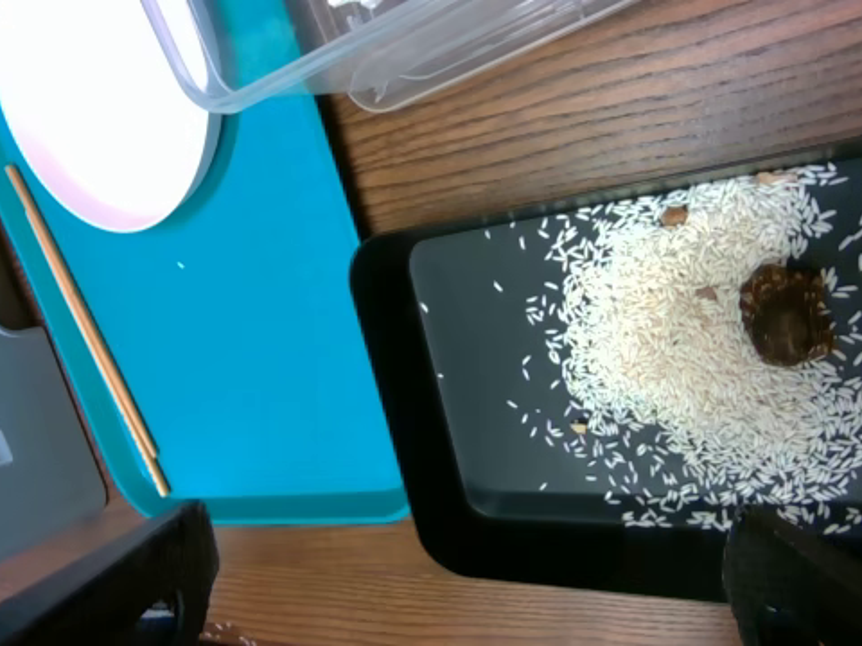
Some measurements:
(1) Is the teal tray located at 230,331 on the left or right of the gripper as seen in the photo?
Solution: left
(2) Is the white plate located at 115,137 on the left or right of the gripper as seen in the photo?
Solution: left
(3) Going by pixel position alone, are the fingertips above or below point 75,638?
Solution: above
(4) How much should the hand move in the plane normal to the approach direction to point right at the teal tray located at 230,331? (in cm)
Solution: left: 15.8 centimeters and down: 9.4 centimeters
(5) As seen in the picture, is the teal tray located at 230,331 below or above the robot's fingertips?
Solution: above
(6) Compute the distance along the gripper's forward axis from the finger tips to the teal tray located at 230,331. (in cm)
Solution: 27.3 centimeters
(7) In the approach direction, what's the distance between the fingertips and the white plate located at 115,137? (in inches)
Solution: 12.1 inches
